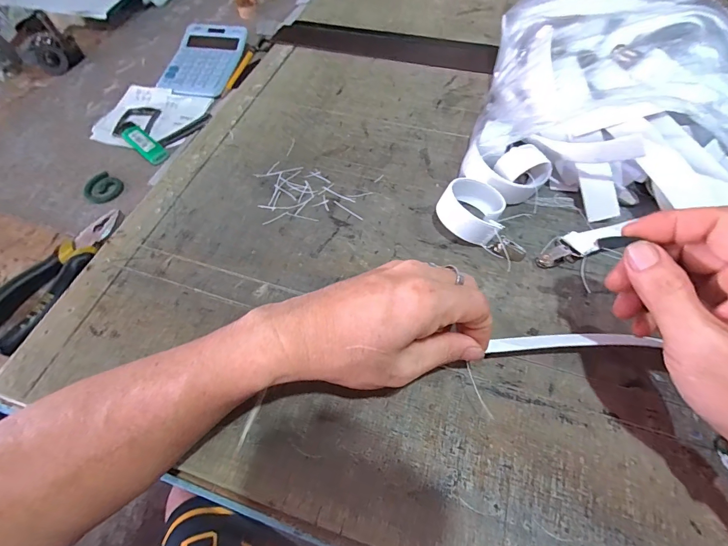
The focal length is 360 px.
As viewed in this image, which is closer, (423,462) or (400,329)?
(400,329)

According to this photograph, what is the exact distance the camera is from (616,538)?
0.215m

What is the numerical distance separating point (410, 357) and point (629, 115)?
28.8 centimetres

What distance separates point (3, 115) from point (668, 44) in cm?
78.3

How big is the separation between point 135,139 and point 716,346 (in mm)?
551

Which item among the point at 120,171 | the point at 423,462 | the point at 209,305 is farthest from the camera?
the point at 120,171

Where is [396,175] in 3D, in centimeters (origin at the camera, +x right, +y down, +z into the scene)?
(3.4, -10.2, 38.0)

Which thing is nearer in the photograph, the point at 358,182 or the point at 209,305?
the point at 209,305

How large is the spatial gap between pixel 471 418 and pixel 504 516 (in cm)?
5.8

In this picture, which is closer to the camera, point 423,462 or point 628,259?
point 628,259

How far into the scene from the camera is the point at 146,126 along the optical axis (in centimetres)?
46.0

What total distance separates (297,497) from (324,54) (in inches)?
20.71

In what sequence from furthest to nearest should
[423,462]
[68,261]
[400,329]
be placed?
[68,261] → [423,462] → [400,329]

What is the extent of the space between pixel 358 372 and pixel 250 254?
17.7 cm

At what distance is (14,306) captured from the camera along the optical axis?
0.332 meters

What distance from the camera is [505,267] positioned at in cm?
31.4

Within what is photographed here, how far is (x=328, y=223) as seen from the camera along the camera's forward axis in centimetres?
34.8

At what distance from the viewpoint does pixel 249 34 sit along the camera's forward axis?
56.1 centimetres

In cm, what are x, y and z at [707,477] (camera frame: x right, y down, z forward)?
(21.7, 13.0, 22.9)

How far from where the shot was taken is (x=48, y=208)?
39.4 centimetres

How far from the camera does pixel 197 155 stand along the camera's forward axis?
0.407 metres

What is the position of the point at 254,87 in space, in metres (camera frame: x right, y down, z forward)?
(-0.143, -0.241, 0.471)

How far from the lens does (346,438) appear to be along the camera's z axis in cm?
25.0
